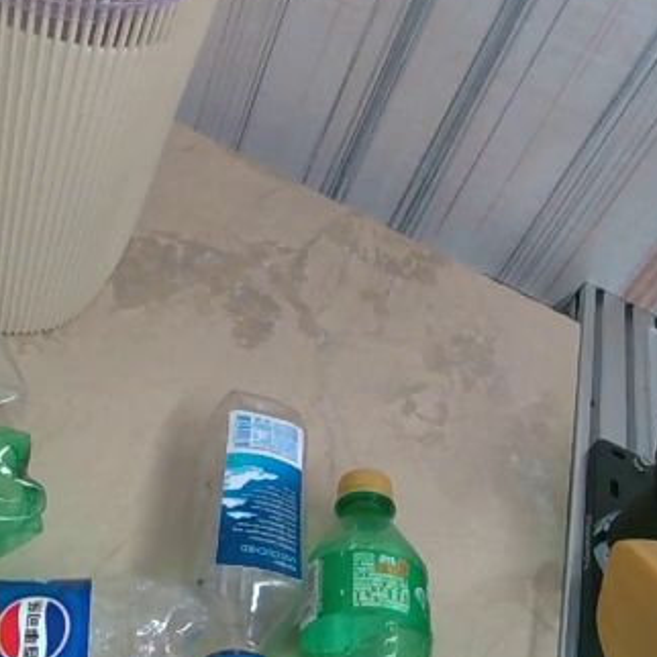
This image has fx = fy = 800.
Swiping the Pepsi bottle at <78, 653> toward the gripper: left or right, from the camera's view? right
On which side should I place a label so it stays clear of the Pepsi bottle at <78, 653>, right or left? right
